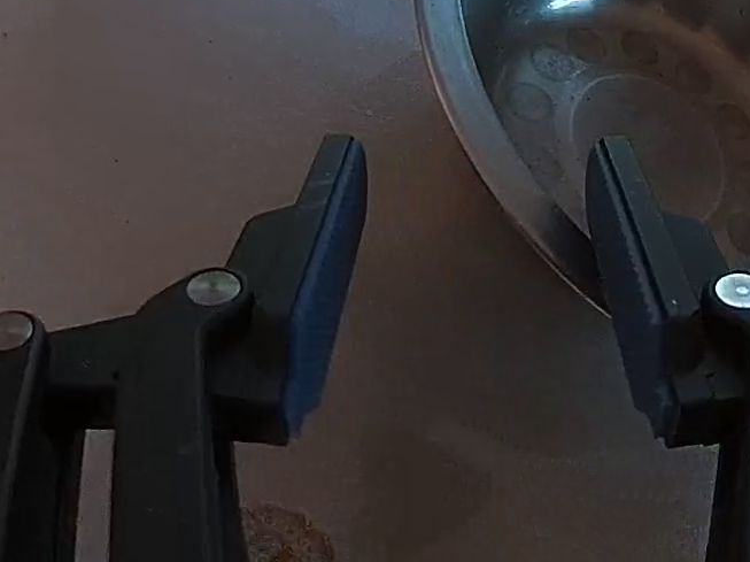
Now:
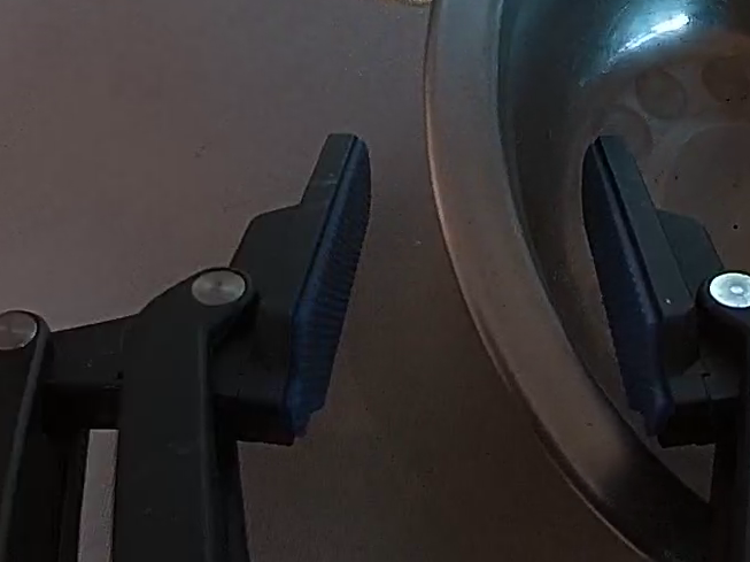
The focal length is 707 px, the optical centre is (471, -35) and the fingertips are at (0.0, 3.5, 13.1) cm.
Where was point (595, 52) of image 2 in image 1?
[522, 8]
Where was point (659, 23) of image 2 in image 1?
out of view
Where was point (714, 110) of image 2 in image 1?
[626, 65]
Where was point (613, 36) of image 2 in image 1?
out of view
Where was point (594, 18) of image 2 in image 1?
out of view
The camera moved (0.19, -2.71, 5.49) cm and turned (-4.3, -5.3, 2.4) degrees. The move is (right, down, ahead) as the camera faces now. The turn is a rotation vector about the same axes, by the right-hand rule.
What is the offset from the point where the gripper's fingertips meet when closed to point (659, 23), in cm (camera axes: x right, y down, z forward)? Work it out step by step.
Same point in image 1: out of view, so can't triangulate
Depth by eye: about 16.5 cm
Right of the camera = (x - centre x) * depth / focal length = (659 - 471) * 16.5 / 707 = 4.4 cm
Down from the camera = (y - centre y) * depth / focal length = (23 - (-35)) * 16.5 / 707 = 1.4 cm
From the fingertips = (right, down, depth) - fingertips = (4.4, 1.4, 16.5) - (0.0, 3.5, 13.1) = (4.4, -2.1, 3.4) cm
If I closed now, would that point be between the fingertips? no
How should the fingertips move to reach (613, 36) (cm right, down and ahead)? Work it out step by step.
Same point in image 1: out of view, so can't triangulate
Depth by eye: about 15.9 cm
Right of the camera = (x - centre x) * depth / focal length = (613 - 471) * 15.9 / 707 = 3.2 cm
Down from the camera = (y - centre y) * depth / focal length = (36 - (-35)) * 15.9 / 707 = 1.6 cm
From the fingertips = (right, down, depth) - fingertips = (3.2, 1.6, 15.9) - (0.0, 3.5, 13.1) = (3.2, -1.9, 2.8) cm
If I closed now, would that point be between the fingertips? no
